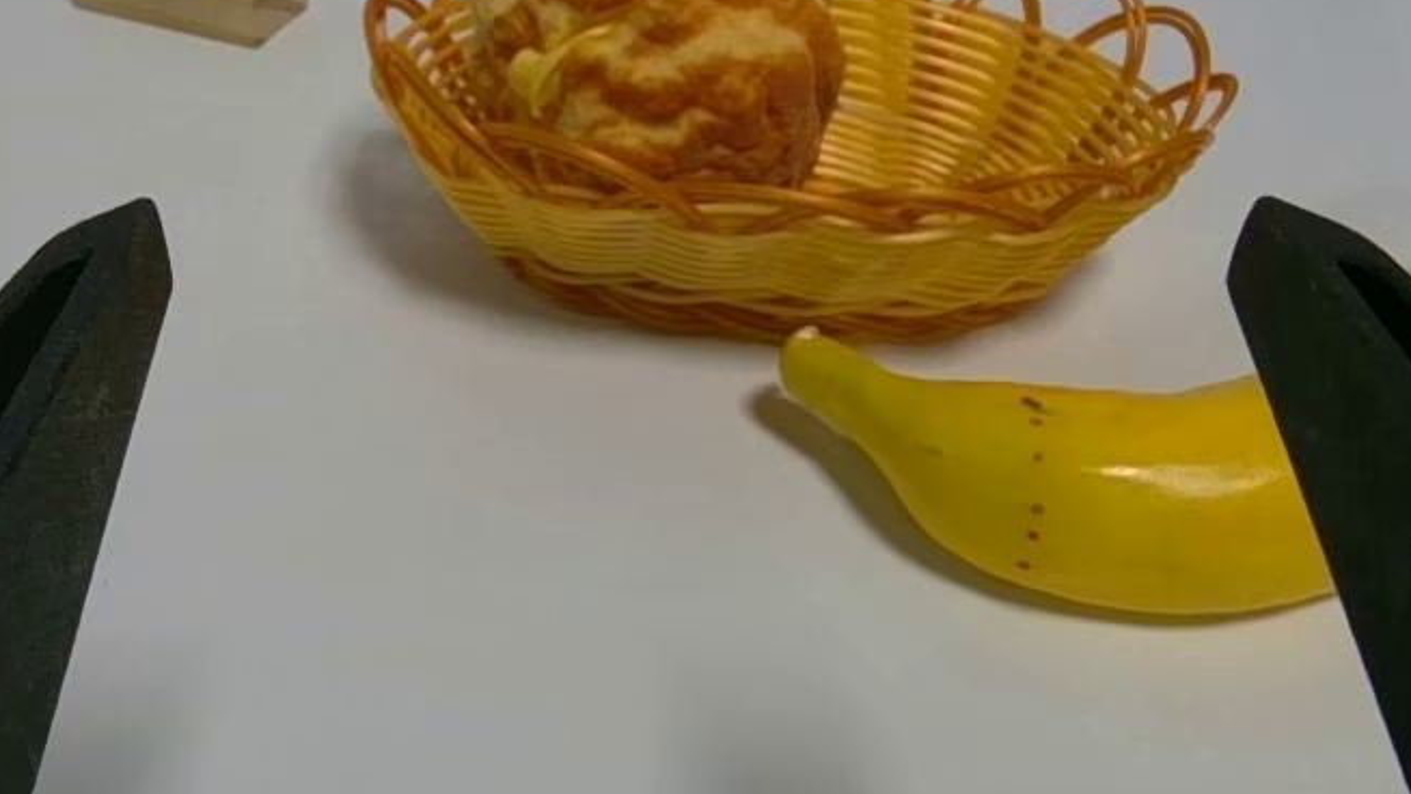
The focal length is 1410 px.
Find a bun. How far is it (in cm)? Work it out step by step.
Pixel: (654, 1)
Opposite edges: (480, 28), (839, 49)
Size in the image = √((839 - 480)² + (49 - 28)²) = 360 px
Physical size ≈ 6.9 cm
Depth = focal length × physical size / size in the image = 1410 × 6.9 / 360 = 27.0 cm
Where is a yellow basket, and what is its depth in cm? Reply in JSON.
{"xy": [933, 244], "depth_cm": 26.6}
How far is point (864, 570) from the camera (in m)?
0.249
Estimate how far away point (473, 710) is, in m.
0.223
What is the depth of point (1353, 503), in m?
0.098
